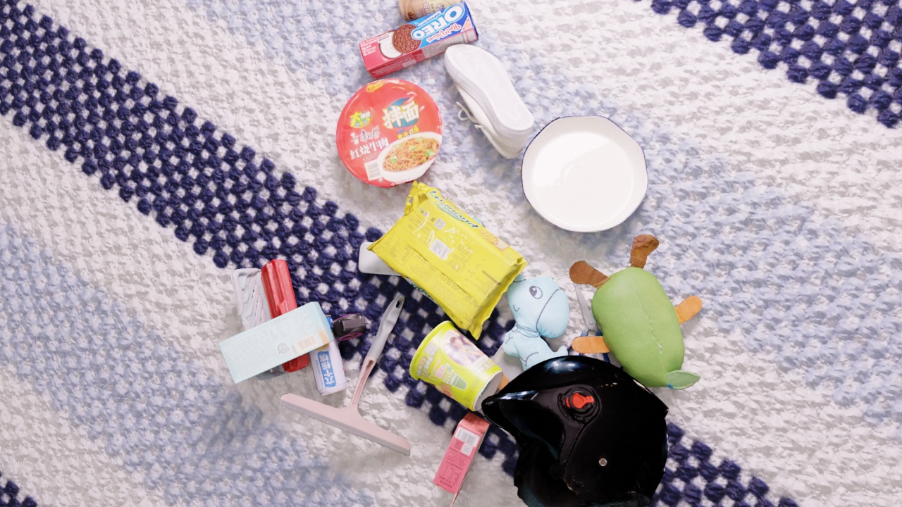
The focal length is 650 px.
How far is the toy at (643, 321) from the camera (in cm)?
102.7
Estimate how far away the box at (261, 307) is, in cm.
113.7
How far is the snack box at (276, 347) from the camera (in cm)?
107.8
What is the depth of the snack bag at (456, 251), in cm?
107.7
